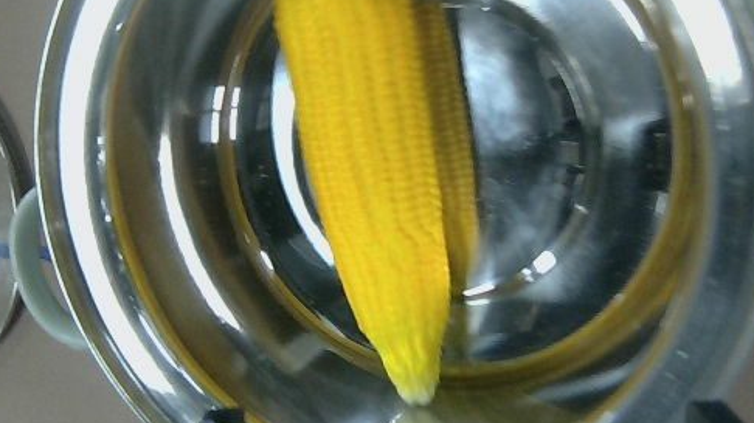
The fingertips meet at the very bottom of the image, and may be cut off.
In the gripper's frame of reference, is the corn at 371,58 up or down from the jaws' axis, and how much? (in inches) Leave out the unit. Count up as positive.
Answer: 3
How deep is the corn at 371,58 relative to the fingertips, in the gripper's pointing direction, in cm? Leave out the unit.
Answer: 11
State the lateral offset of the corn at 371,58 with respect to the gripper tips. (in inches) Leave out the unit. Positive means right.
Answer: -1
